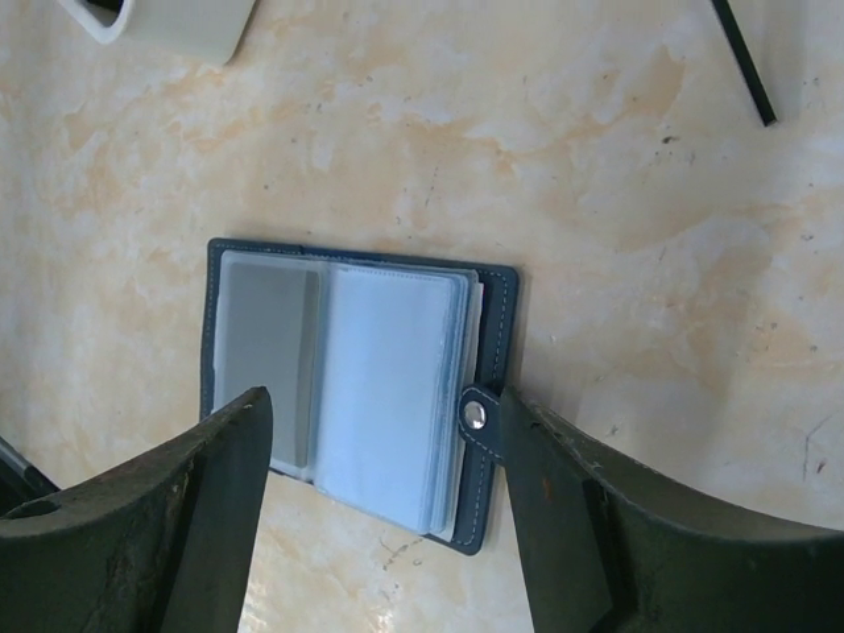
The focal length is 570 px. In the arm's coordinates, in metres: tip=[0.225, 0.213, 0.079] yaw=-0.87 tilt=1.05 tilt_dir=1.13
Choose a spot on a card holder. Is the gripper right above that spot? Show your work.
Card holder: pixel (294, 326)
Spot straight below the gripper: (478, 386)
Gap right in the picture ≈ -0.088 m
Gap up in the picture ≈ 0.022 m
Picture right, in the arm's axes = (cos(yaw), sin(yaw)) = (cos(-0.87), sin(-0.87)) = (0.645, -0.764)
Picture up, in the arm's axes = (-sin(yaw), cos(yaw)) = (0.764, 0.645)
Move = gap right * picture right + gap up * picture up = -0.088 * (0.645, -0.764) + 0.022 * (0.764, 0.645) = (-0.040, 0.081) m
Target = tip + move = (0.225, 0.213) + (-0.040, 0.081) = (0.185, 0.294) m
Length of the move = sqrt((-0.040)^2 + 0.081^2) = 0.090 m
Lined up (within 0.02 m)? 0.090 >= 0.02, so no
